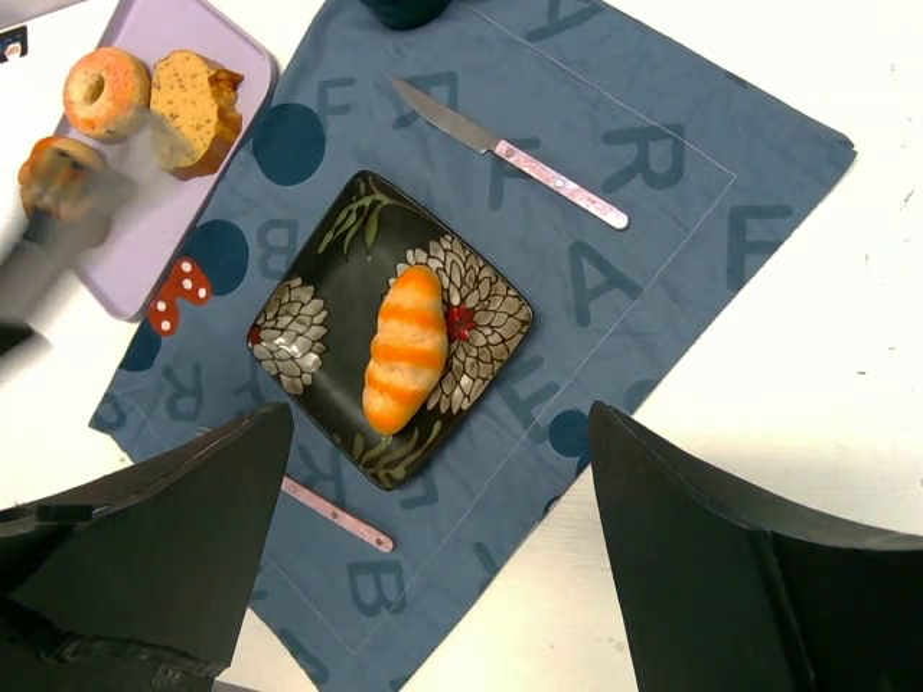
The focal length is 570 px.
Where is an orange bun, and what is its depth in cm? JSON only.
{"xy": [411, 339], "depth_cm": 41.3}
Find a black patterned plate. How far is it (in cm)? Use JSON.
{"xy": [312, 332], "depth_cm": 48.3}
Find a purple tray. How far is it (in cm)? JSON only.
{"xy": [123, 273], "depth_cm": 57.7}
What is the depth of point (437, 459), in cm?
44.8
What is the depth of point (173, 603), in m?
0.088
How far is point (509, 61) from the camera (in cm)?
42.6
